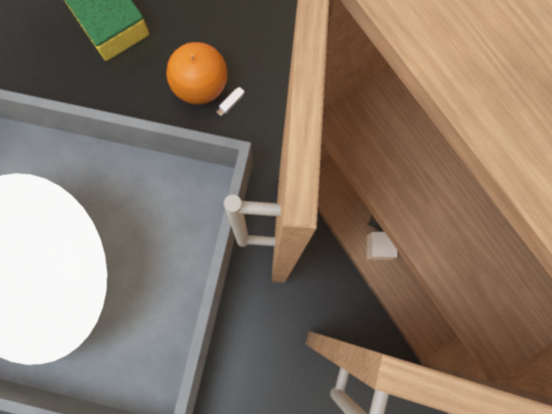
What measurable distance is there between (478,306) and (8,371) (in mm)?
469

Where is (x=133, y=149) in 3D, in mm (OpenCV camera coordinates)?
(-165, -67, 586)

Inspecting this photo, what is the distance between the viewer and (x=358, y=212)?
1.858 feet

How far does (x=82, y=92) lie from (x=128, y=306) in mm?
262

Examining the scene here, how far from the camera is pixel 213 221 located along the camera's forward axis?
570 mm

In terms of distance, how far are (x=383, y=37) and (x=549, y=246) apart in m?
0.116

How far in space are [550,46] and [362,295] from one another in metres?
0.366

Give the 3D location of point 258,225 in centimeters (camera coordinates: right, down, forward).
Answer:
(-1.9, 2.1, 57.3)

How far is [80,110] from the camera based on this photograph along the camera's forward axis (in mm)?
518

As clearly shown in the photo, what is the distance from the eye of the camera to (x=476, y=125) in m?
0.228

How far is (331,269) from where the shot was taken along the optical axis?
0.565 meters

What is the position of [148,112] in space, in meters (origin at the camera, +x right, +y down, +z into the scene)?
(-0.151, -0.112, 0.599)

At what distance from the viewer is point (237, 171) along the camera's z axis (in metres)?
0.508

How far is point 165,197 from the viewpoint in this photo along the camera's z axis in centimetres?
57.5

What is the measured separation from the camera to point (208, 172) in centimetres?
58.2

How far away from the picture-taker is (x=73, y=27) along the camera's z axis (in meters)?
0.620
